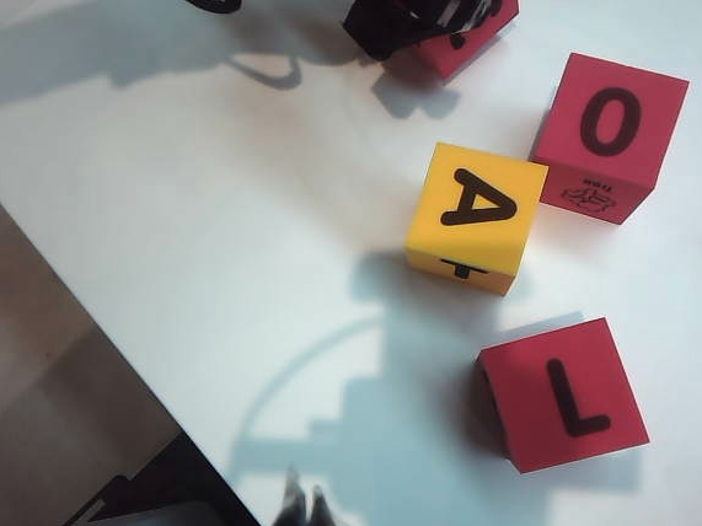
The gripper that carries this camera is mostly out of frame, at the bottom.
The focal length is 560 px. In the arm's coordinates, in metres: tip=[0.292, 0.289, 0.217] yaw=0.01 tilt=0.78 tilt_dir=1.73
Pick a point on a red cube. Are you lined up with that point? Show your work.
Red cube: pixel (562, 391)
Going straight down, the gripper lands at: (402, 450)
Gap right in the image ~ 0.067 m
Gap up in the image ~ 0.026 m
Image right, in the arm's axes = (cos(yaw), sin(yaw)) = (cos(0.01), sin(0.01)) = (1.000, 0.010)
Image up, in the arm's axes = (-sin(yaw), cos(yaw)) = (-0.010, 1.000)
Move = gap right * image right + gap up * image up = 0.067 * (1.000, 0.010) + 0.026 * (-0.010, 1.000) = (0.067, 0.027) m
New position = tip + move = (0.292, 0.289) + (0.067, 0.027) = (0.359, 0.316) m
Length of the move = sqrt(0.067**2 + 0.027**2) = 0.072 m
Lined up (within 0.02 m)? 0.072 >= 0.02, so no
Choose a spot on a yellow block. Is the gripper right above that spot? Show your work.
Yellow block: pixel (480, 196)
Going straight down, the gripper lands at: (402, 450)
Gap right in the image ~ 0.038 m
Gap up in the image ~ 0.110 m
Image right, in the arm's axes = (cos(yaw), sin(yaw)) = (cos(0.01), sin(0.01)) = (1.000, 0.010)
Image up, in the arm's axes = (-sin(yaw), cos(yaw)) = (-0.010, 1.000)
Move = gap right * image right + gap up * image up = 0.038 * (1.000, 0.010) + 0.110 * (-0.010, 1.000) = (0.037, 0.110) m
New position = tip + move = (0.292, 0.289) + (0.037, 0.110) = (0.329, 0.399) m
Length of the move = sqrt(0.037**2 + 0.110**2) = 0.116 m
Lined up (within 0.02 m)? 0.116 >= 0.02, so no
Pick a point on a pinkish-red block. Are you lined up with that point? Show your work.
Pinkish-red block: pixel (603, 143)
Going straight down, the gripper lands at: (402, 450)
Gap right in the image ~ 0.089 m
Gap up in the image ~ 0.130 m
Image right, in the arm's axes = (cos(yaw), sin(yaw)) = (cos(0.01), sin(0.01)) = (1.000, 0.010)
Image up, in the arm's axes = (-sin(yaw), cos(yaw)) = (-0.010, 1.000)
Move = gap right * image right + gap up * image up = 0.089 * (1.000, 0.010) + 0.130 * (-0.010, 1.000) = (0.088, 0.131) m
New position = tip + move = (0.292, 0.289) + (0.088, 0.131) = (0.380, 0.420) m
Length of the move = sqrt(0.088**2 + 0.131**2) = 0.158 m
Lined up (within 0.02 m)? 0.158 >= 0.02, so no
